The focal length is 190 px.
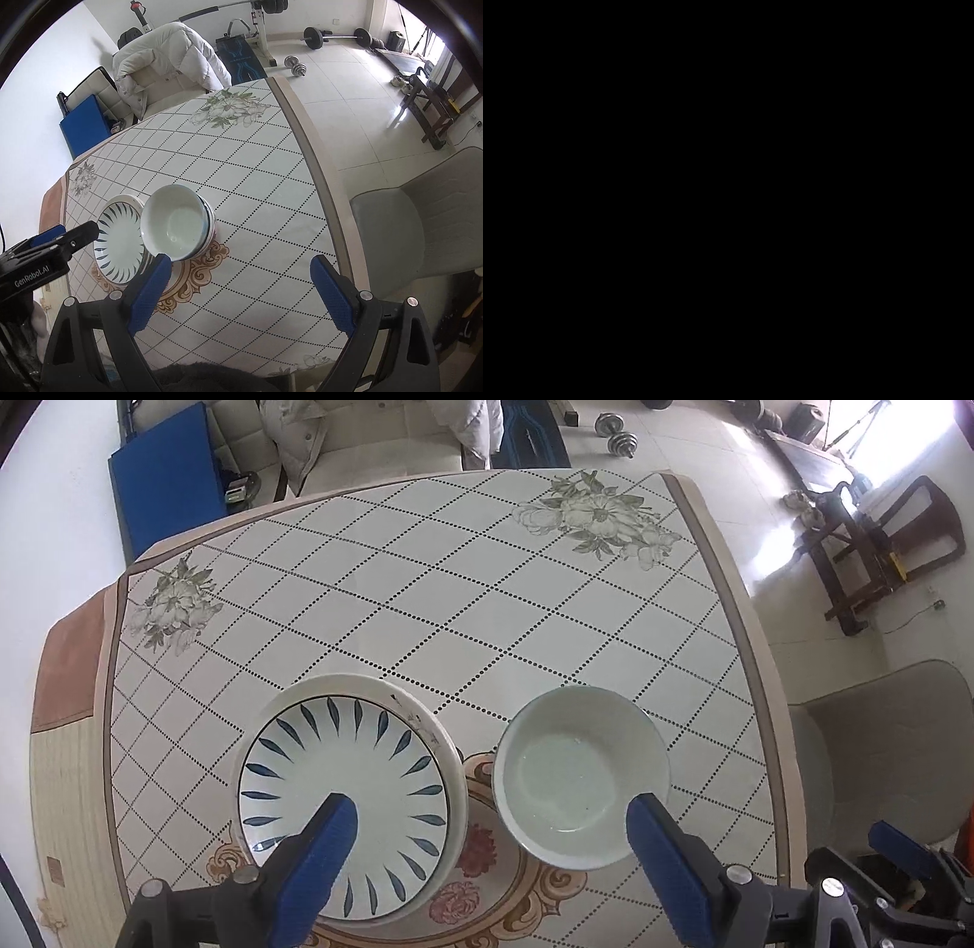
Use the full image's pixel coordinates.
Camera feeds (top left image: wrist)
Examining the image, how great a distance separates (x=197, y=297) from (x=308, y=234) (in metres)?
0.230

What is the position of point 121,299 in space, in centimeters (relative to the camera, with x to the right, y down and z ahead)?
(-5.6, 4.4, 6.5)

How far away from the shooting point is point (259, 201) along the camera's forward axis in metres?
0.333

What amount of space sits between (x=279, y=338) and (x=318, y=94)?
5.091ft

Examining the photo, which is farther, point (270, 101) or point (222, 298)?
point (270, 101)

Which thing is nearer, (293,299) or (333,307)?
(333,307)

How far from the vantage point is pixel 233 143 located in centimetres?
37.3

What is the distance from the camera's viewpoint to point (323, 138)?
1093mm

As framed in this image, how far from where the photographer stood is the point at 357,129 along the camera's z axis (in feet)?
3.486

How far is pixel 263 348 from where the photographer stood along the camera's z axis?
0.861ft

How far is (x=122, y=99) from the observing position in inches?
31.44

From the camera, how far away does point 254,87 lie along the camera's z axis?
40.5 cm

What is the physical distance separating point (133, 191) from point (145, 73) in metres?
0.759

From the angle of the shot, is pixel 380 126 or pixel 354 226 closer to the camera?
pixel 354 226

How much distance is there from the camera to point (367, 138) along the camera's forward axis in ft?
3.394

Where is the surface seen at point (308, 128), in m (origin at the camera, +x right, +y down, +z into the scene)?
(0.143, -0.162, 0.350)

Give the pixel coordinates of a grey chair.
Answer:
[417,230]

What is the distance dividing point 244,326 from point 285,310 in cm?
7.8
